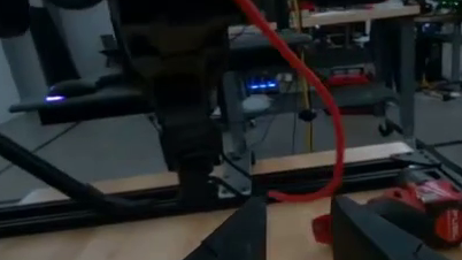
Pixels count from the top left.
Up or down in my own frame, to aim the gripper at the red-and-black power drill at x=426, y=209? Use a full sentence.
In the gripper's frame, pointing straight at the red-and-black power drill at x=426, y=209 requires the gripper to move down.
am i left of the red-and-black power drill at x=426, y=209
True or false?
True
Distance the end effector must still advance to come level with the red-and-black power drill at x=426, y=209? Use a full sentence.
The red-and-black power drill at x=426, y=209 lies ahead of the gripper tips, along the gripper axis, by 26.2 cm.
